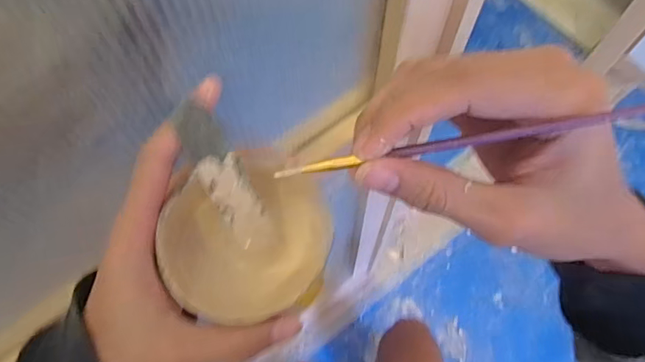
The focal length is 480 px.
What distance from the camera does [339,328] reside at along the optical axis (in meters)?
1.195

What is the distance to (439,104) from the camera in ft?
0.538

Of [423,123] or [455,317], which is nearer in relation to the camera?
[423,123]

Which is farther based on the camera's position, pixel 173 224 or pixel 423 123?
pixel 173 224

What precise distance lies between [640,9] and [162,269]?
148.2 cm

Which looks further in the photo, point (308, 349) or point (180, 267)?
point (308, 349)

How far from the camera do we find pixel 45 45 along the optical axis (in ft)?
3.275

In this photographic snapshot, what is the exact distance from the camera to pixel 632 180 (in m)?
1.394

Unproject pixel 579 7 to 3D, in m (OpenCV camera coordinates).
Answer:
(0.844, -0.569, 1.565)

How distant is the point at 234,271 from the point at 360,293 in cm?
100.9

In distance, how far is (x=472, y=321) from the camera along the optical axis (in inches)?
47.23

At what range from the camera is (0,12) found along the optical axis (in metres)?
0.959

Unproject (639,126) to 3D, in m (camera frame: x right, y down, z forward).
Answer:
(0.916, -0.159, 1.379)

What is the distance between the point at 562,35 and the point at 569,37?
39 millimetres

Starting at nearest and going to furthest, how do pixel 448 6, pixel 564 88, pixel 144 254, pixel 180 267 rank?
pixel 564 88 < pixel 144 254 < pixel 180 267 < pixel 448 6

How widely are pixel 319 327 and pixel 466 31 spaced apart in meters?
0.940

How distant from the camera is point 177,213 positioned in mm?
266

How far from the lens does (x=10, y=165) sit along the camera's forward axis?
3.250 ft

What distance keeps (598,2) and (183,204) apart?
176.3 cm

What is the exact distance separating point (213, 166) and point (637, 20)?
1.457 metres

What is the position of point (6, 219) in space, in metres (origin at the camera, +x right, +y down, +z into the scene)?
(-0.664, 0.081, 1.004)

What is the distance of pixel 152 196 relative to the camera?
22.9 cm

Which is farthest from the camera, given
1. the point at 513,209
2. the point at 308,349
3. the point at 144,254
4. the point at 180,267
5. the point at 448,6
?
the point at 308,349
